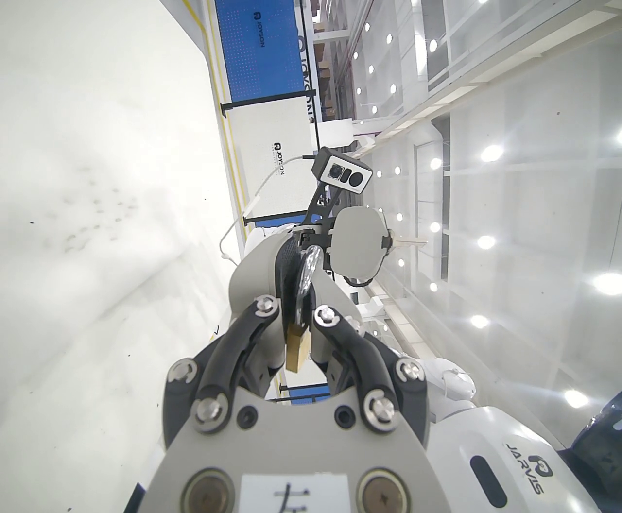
What's the distance from my viewpoint to the spot at (538, 176)?
11.3 feet
Could you check which is nearer to the camera, the spot at (475, 100) or the spot at (342, 93)?
The spot at (475, 100)
Determine whether the spot at (501, 69) is positioned at a distance of less than 30 feet from the camera. Yes or no?
Yes
